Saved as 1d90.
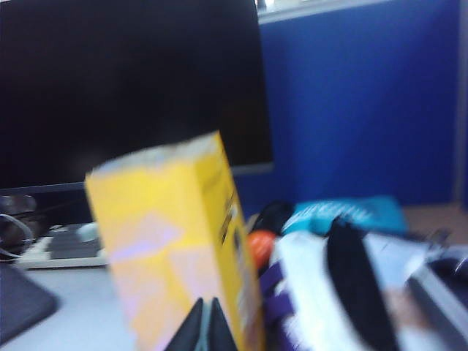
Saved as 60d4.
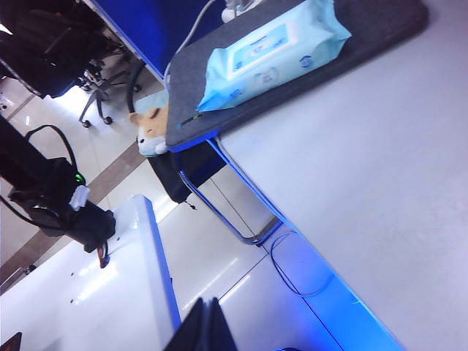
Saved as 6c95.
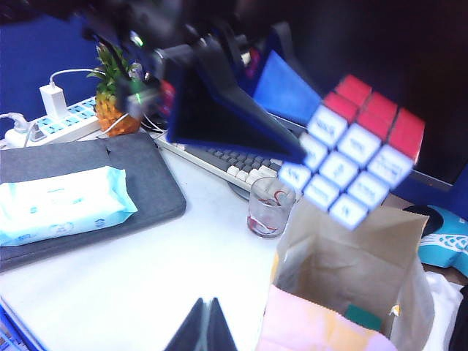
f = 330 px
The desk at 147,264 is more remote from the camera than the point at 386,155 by 37.6 cm.
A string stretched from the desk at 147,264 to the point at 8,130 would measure 46.4 cm.
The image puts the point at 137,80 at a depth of 18.6 cm.
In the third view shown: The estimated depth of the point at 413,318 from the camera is 26.4 cm.
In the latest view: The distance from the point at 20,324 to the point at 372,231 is 48.4 cm.
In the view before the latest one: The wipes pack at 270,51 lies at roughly 46.1 cm from the camera.
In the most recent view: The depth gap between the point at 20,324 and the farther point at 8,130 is 26.4 cm.
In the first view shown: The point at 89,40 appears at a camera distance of 59.2 cm.
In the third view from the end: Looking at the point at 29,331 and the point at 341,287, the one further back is the point at 29,331.
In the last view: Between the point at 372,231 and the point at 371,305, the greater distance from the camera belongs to the point at 371,305.
